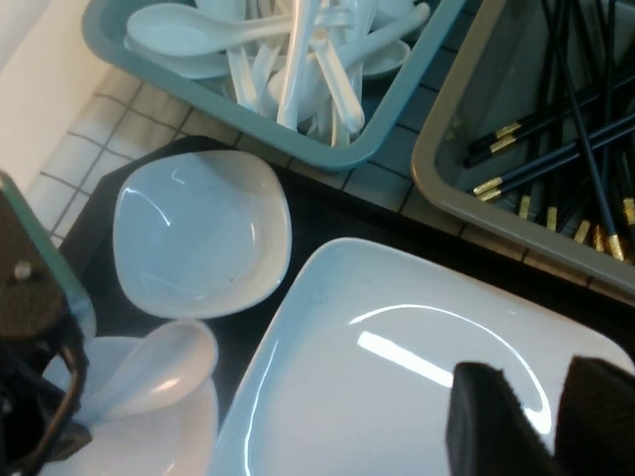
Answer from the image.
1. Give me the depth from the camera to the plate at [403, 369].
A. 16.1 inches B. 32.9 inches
A
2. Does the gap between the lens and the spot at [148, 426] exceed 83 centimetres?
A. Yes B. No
B
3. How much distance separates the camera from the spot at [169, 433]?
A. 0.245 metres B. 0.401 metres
B
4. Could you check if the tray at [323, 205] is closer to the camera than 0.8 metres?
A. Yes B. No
A
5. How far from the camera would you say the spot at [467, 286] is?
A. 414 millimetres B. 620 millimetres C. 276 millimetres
A
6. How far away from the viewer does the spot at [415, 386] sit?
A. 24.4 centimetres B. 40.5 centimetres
B
